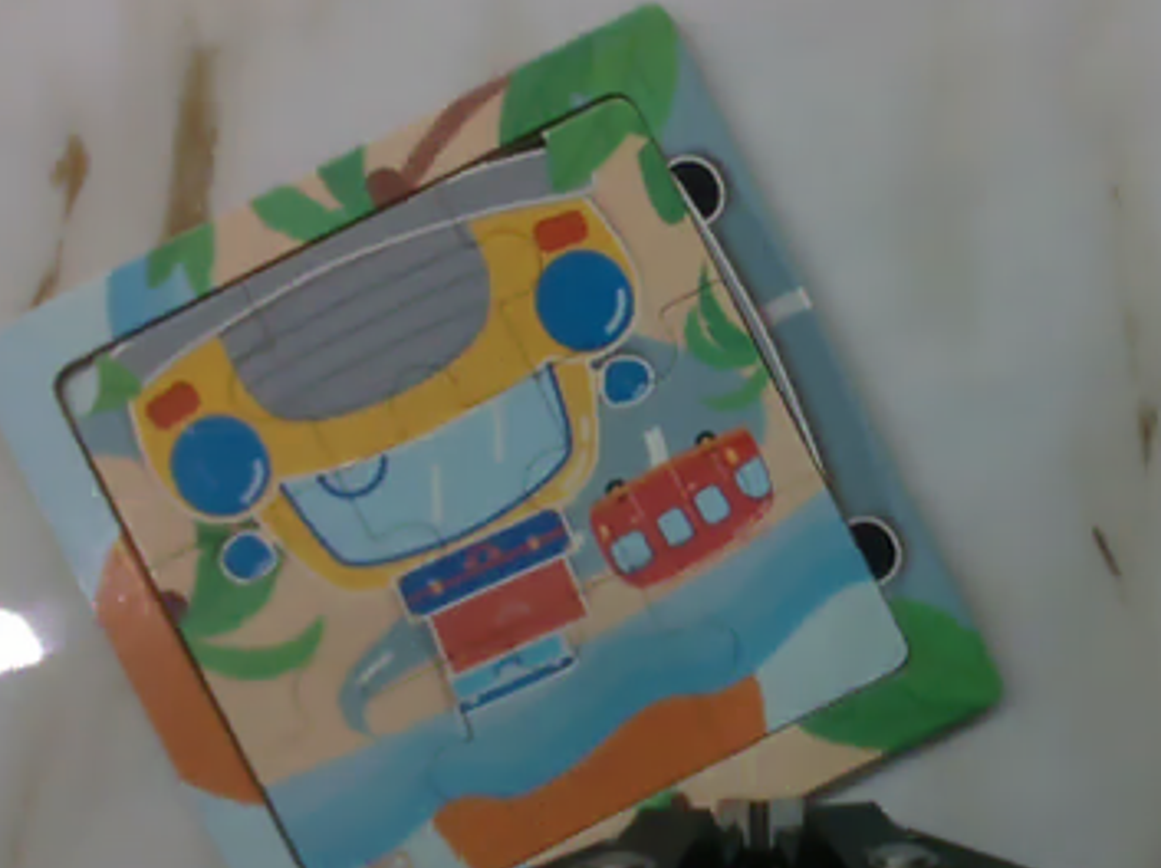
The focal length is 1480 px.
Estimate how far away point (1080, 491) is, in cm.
28.1
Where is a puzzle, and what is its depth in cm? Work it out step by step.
Position in the image: (452, 452)
Edges: (139, 694), (831, 349)
Apparent size = sqrt((831 - 139)**2 + (694 - 349)**2) = 773 px
Real size ~ 14.5 cm
Distance from the camera = focal length * real size / apparent size = 1480 * 14.5 / 773 = 27.8 cm
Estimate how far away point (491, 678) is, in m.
0.279
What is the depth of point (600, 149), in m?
0.277
